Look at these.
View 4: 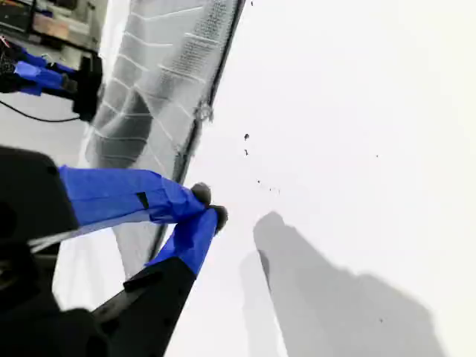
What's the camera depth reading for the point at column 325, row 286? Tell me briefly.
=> Depth: 118 mm.
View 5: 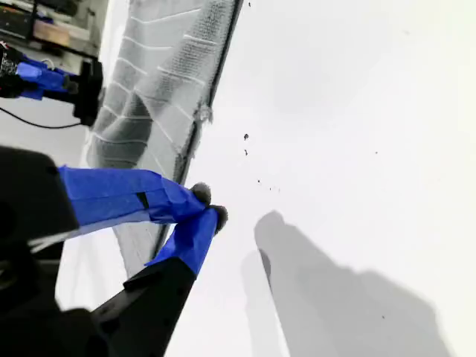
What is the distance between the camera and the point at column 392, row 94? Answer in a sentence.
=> I'd say 106 mm.
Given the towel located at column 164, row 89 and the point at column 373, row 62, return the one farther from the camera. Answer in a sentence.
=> The farther one is the towel located at column 164, row 89.
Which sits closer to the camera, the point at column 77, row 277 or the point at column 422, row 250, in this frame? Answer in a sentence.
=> That would be the point at column 422, row 250.
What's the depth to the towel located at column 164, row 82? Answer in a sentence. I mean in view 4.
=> It's 252 mm away.
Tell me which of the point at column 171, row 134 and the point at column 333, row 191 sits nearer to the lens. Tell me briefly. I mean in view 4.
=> Closer: the point at column 333, row 191
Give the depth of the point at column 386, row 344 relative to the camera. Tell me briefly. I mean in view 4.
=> 97 mm.
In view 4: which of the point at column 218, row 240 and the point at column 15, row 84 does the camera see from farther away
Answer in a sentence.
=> The point at column 15, row 84 is the farther one.
